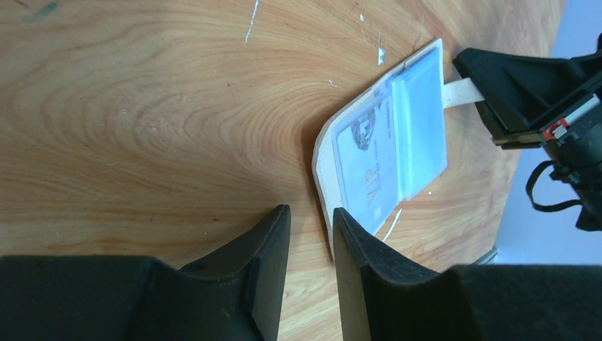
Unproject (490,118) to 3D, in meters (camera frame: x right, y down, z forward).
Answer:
(0.164, -0.049, 0.271)

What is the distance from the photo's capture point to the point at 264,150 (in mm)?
136

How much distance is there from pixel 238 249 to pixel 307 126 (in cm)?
8.0

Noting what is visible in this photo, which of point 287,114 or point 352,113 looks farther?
point 352,113

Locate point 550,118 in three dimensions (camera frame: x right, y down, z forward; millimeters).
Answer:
(187, -42, 232)

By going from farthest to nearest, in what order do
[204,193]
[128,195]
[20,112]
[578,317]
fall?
[204,193], [128,195], [20,112], [578,317]

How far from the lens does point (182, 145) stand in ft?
0.354

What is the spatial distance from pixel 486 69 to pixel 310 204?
7.69 inches

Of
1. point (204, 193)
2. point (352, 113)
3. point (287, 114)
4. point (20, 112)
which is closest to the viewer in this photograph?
point (20, 112)

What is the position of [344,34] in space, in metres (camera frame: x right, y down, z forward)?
(0.019, -0.071, 0.155)

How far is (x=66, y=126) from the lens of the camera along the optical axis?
0.083 m

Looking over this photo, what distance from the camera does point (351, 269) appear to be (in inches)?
3.40

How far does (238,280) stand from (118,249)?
56 millimetres

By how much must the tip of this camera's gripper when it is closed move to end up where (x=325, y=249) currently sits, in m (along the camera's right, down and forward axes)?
(0.012, 0.028, 0.041)

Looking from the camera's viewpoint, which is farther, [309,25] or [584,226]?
[584,226]

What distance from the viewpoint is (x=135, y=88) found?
0.304ft

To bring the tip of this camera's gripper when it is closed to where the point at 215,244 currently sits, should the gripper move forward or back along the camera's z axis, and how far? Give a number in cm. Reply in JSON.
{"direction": "back", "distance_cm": 2.1}

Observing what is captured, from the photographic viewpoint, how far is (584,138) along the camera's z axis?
0.776 feet

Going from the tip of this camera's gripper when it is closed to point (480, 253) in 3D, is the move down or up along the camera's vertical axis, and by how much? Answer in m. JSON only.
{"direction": "down", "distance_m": 0.135}

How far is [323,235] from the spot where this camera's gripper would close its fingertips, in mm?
42

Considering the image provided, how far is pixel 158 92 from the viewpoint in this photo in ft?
0.322

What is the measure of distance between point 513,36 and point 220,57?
1.398ft

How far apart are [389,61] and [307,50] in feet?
0.245

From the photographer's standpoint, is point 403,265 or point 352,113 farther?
point 352,113

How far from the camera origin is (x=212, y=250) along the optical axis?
12.8 cm

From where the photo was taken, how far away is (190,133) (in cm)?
10.9
